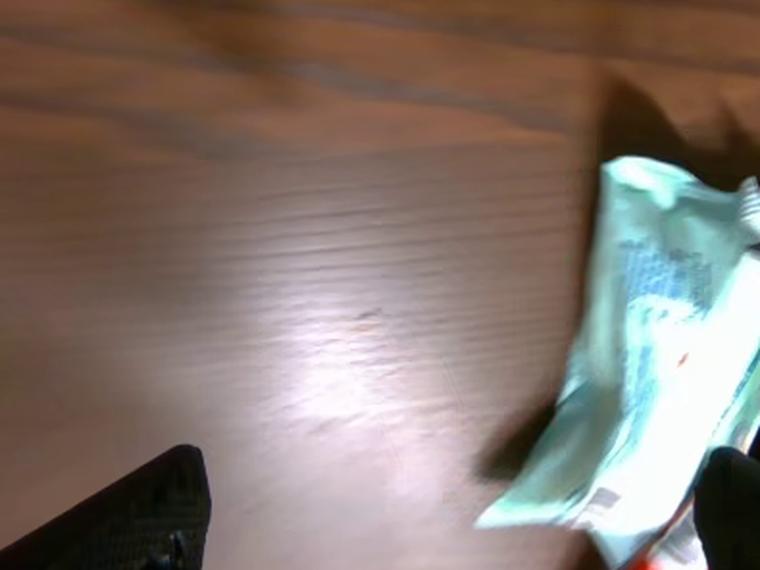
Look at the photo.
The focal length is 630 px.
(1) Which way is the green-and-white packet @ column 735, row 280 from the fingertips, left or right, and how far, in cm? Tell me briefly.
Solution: Estimate: 7.1 centimetres to the right.
